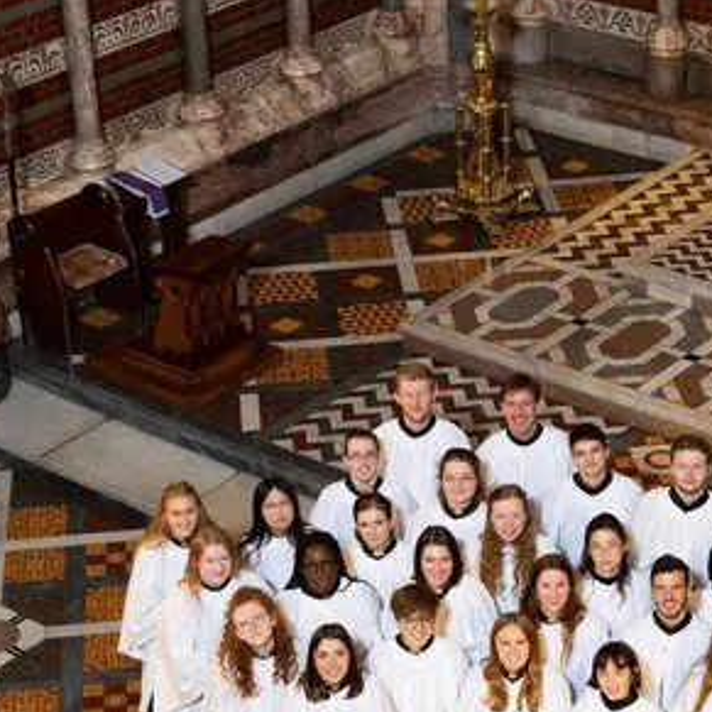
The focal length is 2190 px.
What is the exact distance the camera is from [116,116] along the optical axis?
47.0 feet

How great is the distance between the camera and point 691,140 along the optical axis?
15.6 meters

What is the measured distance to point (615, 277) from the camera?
45.7ft

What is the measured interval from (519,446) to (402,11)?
6.80 metres

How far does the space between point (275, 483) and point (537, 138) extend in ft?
24.1

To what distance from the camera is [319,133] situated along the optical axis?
15.6 metres

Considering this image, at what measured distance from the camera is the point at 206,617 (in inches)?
354

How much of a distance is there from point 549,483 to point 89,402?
3985 mm

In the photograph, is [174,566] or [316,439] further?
[316,439]

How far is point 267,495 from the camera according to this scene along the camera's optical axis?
363 inches

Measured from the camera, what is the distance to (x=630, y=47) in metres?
16.1

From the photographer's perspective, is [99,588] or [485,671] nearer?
[485,671]

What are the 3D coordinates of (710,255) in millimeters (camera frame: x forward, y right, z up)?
(13960, 2268, 642)

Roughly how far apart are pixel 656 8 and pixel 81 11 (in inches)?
176

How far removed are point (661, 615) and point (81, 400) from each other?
5533 millimetres

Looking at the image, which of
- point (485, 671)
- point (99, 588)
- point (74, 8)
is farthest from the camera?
point (74, 8)

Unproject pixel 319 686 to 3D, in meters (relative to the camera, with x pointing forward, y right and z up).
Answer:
(8.23, -0.14, -1.24)

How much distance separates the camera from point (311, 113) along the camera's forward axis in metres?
15.4

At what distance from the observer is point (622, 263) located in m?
14.0

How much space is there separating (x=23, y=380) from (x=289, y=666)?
5416 mm

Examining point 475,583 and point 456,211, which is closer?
point 475,583

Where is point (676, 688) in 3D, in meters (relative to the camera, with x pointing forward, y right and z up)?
(8.57, 1.26, -1.31)

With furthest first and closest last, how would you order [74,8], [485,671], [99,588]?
[74,8] → [99,588] → [485,671]
